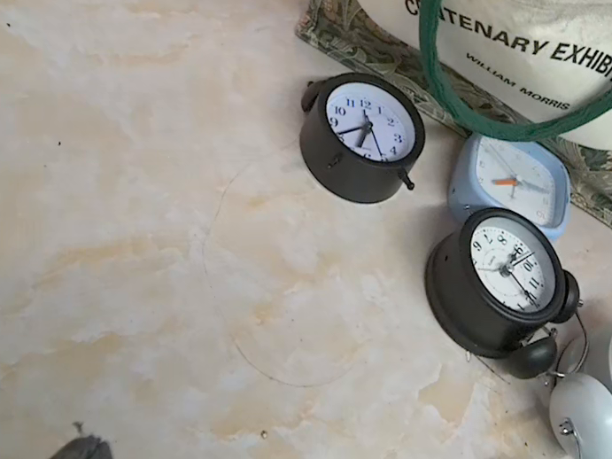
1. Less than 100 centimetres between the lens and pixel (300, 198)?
Yes
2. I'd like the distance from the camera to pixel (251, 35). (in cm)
It's about 48.5 centimetres away.
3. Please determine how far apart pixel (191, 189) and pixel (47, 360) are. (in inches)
About 4.8 inches, straight-line.
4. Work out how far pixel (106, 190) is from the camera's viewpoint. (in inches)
14.9 inches.
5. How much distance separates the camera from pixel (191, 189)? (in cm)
Around 39.7 centimetres.
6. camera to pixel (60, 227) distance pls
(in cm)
The depth is 35.9 centimetres.
